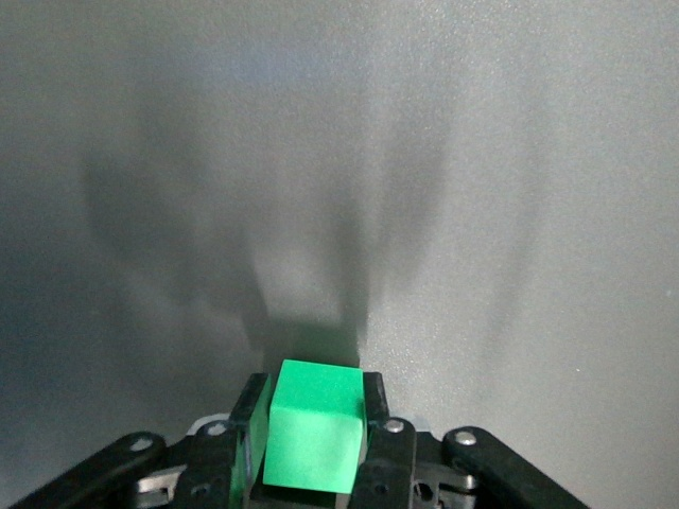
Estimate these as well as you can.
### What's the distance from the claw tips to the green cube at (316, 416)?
2.4 centimeters

